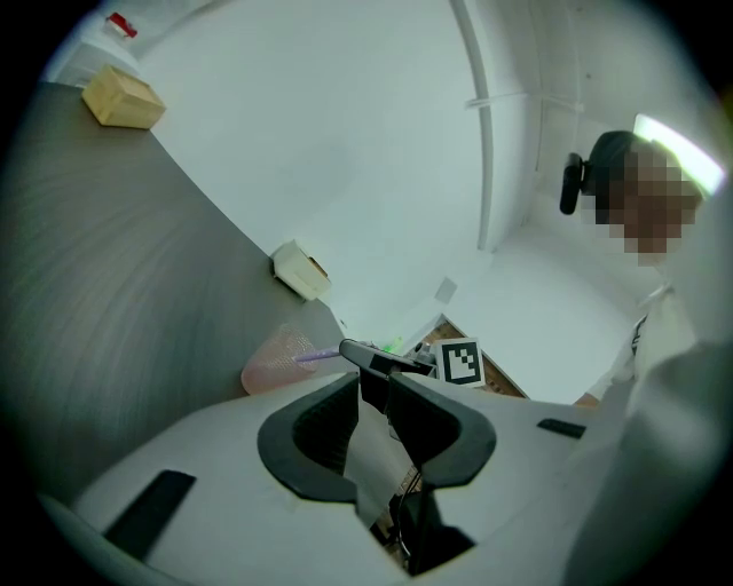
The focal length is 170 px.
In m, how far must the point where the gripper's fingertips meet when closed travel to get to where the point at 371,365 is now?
0.106

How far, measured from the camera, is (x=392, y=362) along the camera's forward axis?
8.11 inches

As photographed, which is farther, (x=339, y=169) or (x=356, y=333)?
(x=356, y=333)

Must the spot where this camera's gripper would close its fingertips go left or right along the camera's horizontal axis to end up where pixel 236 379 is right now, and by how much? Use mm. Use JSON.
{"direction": "left", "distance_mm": 195}

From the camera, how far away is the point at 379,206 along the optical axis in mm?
735

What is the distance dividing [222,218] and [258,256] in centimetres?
17.3

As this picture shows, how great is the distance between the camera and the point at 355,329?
3.845ft

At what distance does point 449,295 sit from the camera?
1.462 m

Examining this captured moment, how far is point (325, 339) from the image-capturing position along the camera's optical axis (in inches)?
24.05

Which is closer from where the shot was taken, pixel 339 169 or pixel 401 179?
pixel 339 169

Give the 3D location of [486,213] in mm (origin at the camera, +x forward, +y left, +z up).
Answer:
(1162, -955, 625)

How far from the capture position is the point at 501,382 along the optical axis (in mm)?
1107

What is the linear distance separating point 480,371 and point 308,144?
0.729m

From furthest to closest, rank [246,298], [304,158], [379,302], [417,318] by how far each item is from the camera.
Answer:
[417,318] → [379,302] → [304,158] → [246,298]

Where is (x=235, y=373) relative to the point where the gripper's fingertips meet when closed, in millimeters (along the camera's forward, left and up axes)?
(90, 199, -67)

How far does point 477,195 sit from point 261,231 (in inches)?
52.85

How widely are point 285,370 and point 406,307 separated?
1273mm

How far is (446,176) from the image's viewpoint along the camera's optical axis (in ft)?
2.631

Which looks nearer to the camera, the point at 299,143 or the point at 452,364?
the point at 452,364

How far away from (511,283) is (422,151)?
4.990ft

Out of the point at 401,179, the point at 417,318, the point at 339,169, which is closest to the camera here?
the point at 339,169

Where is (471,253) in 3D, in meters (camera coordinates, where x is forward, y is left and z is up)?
(1.471, -0.981, 0.354)

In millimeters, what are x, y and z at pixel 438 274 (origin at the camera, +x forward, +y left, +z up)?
(1366, -584, 139)

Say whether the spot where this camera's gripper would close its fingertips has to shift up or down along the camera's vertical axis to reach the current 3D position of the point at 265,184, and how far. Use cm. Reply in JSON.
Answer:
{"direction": "up", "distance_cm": 40.3}

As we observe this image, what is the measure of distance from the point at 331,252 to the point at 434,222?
25.98 inches

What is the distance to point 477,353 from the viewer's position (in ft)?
0.644

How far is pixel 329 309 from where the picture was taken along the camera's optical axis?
931 mm
